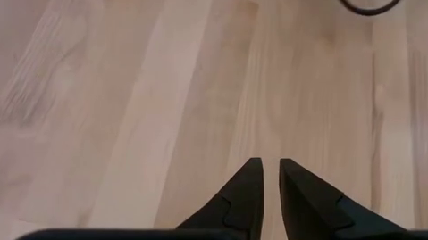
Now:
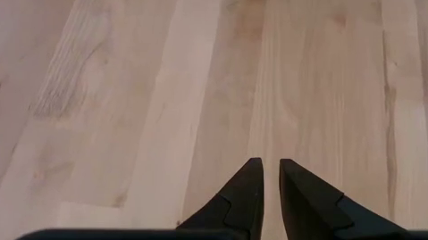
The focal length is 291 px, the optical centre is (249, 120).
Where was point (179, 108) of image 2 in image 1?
[155, 121]
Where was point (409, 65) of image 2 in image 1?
[397, 88]
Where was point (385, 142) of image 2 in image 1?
[370, 167]
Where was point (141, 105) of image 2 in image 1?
[115, 116]
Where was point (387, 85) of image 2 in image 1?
[374, 107]
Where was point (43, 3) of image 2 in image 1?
out of view
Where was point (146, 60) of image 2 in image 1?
[124, 67]
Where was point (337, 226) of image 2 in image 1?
on the gripper
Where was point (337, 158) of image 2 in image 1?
hidden
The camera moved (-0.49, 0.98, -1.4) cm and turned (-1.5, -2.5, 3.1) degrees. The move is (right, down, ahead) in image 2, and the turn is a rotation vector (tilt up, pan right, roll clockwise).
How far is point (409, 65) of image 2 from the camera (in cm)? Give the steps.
In image 1: (397, 88)
Lens distortion: small
Without the rotation = (397, 88) rotated by (1.5, 2.5, -3.1) degrees = (412, 71)
Disparity in y = 71 - 65 = 6 px, too small to triangulate
Depth ≈ 32.7 cm
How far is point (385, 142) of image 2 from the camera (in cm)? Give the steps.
In image 1: (370, 167)
Lens distortion: small
Without the rotation = (370, 167) rotated by (1.5, 2.5, -3.1) degrees = (387, 153)
Disparity in y = 153 - 142 = 11 px
Pixels from centre = 153 - 120 = 33 px
Depth = (focal length × move down - pixels from centre × move ahead) / disparity = (291 × 0.98 - 33 × (-1.4)) / 11 = (285.18 - (-46.2)) / 11 = 331.38 / 11 = 30.1 cm
